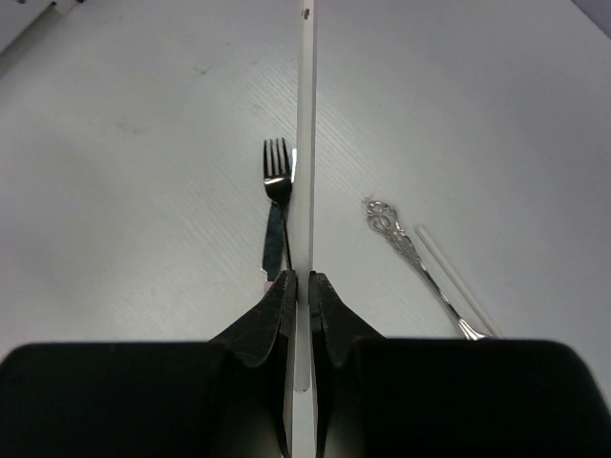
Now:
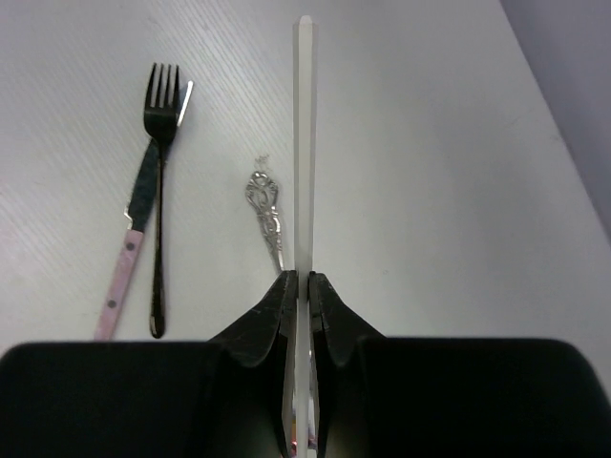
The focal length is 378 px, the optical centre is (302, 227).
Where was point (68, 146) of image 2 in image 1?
[210, 221]
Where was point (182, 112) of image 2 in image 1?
[293, 173]
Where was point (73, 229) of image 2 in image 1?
[222, 288]
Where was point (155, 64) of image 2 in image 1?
[265, 141]
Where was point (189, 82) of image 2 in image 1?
[294, 149]
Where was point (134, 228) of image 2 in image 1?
[269, 279]
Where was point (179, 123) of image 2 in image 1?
[293, 183]
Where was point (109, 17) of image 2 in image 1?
[226, 115]
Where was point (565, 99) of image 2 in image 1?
out of view
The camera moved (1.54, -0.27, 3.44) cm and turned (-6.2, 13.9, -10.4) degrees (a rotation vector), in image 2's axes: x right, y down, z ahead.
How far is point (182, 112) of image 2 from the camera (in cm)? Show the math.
Same point in image 1: (293, 173)
Lens distortion: small
Corrected for the turn = (293, 173) rotated by (6.2, -13.9, 10.4) degrees = (213, 119)
Shift in x = 213 - 182 = 31 px
Pixels from centre = 213 - 302 = -89 px
Depth = (focal length × move right - pixels from centre × move ahead) / shift = (378 × 1.54 - (-89) × 3.44) / 31 = (582.12 - (-306.16)) / 31 = 888.28 / 31 = 28.7 cm
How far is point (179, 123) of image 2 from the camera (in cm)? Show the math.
Same point in image 1: (293, 183)
Lens distortion: small
Corrected for the turn = (293, 183) rotated by (6.2, -13.9, 10.4) degrees = (211, 129)
Shift in x = 211 - 179 = 32 px
Pixels from centre = 211 - 302 = -91 px
Depth = (focal length × move right - pixels from centre × move ahead) / shift = (378 × 1.54 - (-91) × 3.44) / 32 = (582.12 - (-313.04)) / 32 = 895.16 / 32 = 28.0 cm
